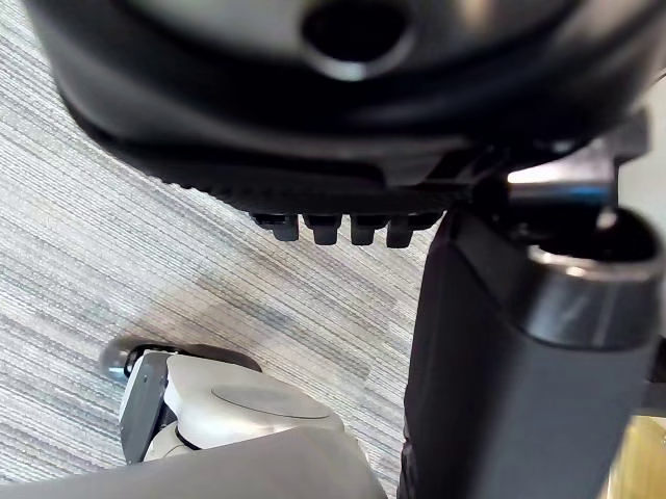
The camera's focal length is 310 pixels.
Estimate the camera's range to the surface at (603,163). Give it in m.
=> 0.044
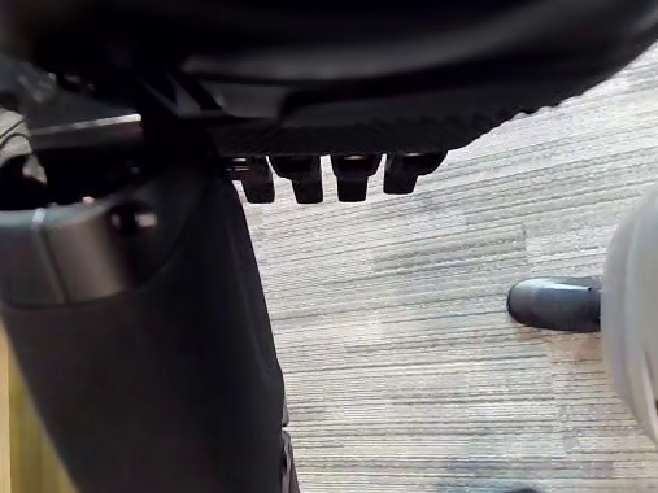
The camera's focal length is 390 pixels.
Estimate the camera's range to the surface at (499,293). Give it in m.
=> 0.545
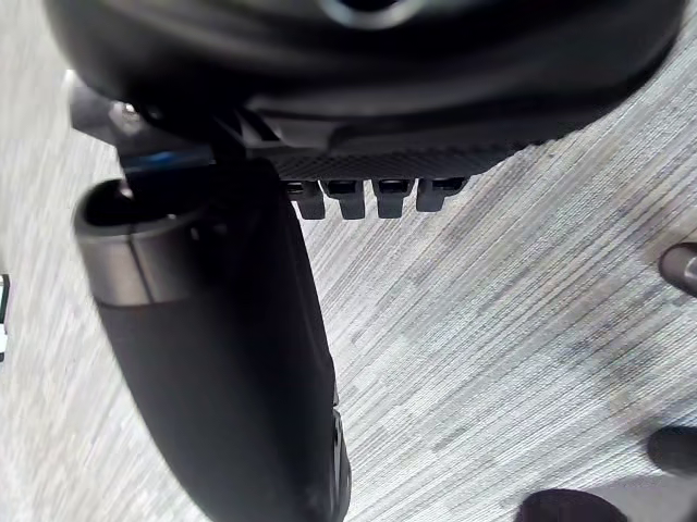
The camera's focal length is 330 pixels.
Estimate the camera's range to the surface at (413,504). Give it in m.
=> 0.652
